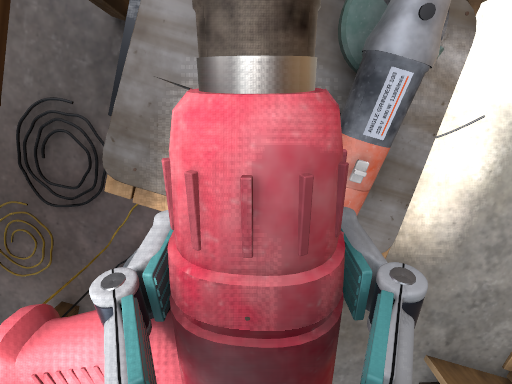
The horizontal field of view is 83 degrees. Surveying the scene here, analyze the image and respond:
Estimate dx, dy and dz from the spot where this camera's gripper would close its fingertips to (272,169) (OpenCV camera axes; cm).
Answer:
(0.4, -2.8, -6.1)

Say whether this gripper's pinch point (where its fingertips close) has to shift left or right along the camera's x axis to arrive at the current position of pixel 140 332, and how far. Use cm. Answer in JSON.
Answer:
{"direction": "left", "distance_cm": 3.3}

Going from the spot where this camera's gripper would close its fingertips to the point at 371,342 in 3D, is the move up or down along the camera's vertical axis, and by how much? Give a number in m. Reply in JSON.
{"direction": "down", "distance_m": 0.017}

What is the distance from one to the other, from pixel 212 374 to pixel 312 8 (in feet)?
0.378

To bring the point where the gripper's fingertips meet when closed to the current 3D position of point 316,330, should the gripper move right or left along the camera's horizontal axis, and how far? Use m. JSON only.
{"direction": "right", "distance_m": 0.019}

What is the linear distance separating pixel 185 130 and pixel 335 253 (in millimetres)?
60

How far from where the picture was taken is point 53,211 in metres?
0.875

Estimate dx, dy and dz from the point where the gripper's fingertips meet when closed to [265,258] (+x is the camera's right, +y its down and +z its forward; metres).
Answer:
(0.002, -0.004, -0.052)

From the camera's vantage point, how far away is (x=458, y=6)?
0.305 m

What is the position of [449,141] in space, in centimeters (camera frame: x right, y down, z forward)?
(53.6, -14.0, 80.8)

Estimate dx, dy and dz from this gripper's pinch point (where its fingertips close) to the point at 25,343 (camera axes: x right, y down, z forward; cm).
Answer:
(-11.4, 5.2, 0.8)

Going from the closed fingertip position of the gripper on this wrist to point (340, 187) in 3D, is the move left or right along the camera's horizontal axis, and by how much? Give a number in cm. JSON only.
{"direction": "right", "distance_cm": 2.4}

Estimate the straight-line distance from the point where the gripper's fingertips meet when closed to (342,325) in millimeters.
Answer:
962

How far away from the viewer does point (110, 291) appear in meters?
0.092

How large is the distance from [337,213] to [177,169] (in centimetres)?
4.9

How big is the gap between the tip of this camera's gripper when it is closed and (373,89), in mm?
196

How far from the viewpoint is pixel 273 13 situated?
0.070m

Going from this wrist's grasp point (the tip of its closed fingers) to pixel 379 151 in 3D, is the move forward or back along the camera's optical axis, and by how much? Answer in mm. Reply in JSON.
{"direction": "forward", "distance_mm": 142}

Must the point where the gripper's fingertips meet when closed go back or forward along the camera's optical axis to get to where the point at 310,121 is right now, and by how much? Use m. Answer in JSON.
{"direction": "back", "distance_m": 0.061}

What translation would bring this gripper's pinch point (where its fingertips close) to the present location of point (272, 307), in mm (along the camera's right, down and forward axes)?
(4, 11, -49)
